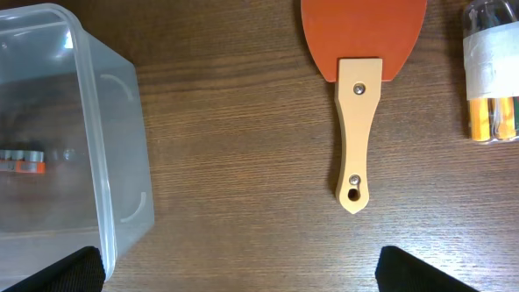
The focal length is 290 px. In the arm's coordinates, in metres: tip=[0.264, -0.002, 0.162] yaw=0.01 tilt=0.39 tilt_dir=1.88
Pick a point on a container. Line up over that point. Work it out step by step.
Container: pixel (48, 90)
Spot straight below the gripper: (259, 183)
Gap right in the picture ≈ -0.216 m
Gap up in the picture ≈ 0.091 m
Picture right, in the arm's axes = (cos(yaw), sin(yaw)) = (cos(0.01), sin(0.01)) = (1.000, 0.010)
Picture up, in the arm's axes = (-sin(yaw), cos(yaw)) = (-0.010, 1.000)
Move = gap right · picture right + gap up · picture up = -0.216 · (1.000, 0.010) + 0.091 · (-0.010, 1.000) = (-0.217, 0.089) m
New position = tip + move = (0.264, -0.002) + (-0.217, 0.089) = (0.047, 0.087) m
Length of the move = √((-0.217)² + 0.089²) = 0.235 m
Lined up before the move (within 0.02 m)? 0.235 ≥ 0.02, so no
